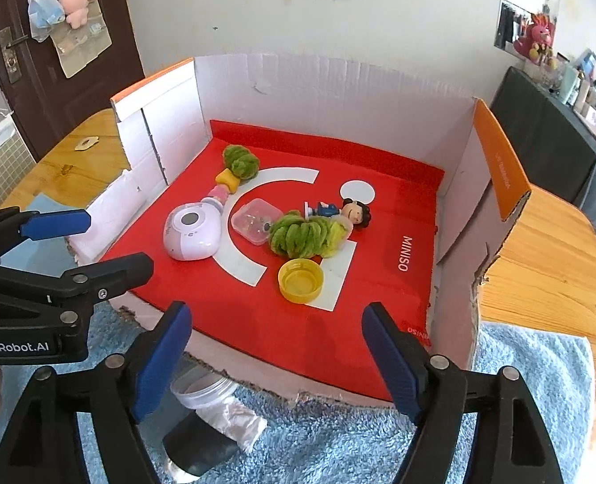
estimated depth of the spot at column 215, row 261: 7.8in
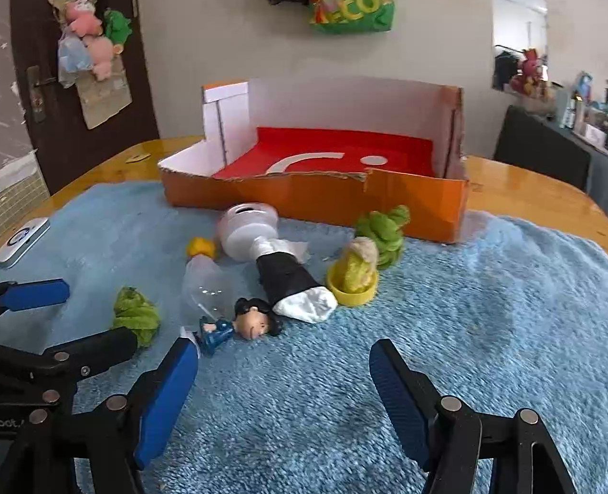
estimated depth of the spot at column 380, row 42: 39.6in
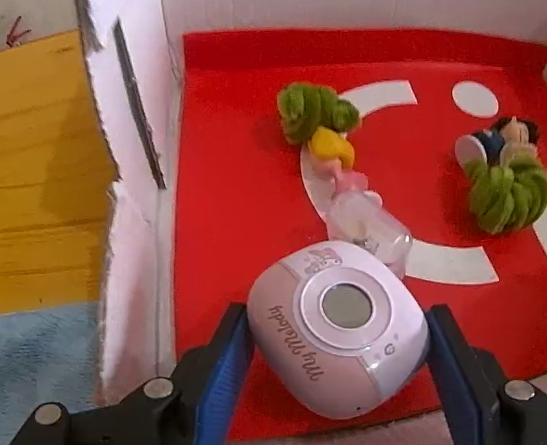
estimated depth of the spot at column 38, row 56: 10.4in
